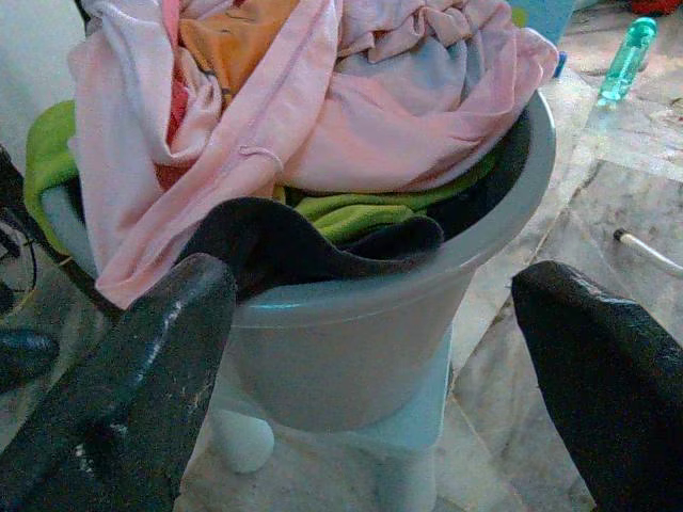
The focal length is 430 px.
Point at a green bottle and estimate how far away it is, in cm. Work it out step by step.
Pixel: (625, 60)
Edges: (616, 53), (640, 64)
Size in the image = sqrt((640 - 616)**2 + (64 - 53)**2) = 26 px
Actual size ~ 6.7 cm
Depth = focal length * actual size / size in the image = 430 * 6.7 / 26 = 110.8 cm
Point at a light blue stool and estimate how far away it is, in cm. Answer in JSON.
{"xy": [423, 427], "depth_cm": 41.8}
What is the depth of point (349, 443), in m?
0.440
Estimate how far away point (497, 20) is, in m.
0.286
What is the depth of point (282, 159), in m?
0.200
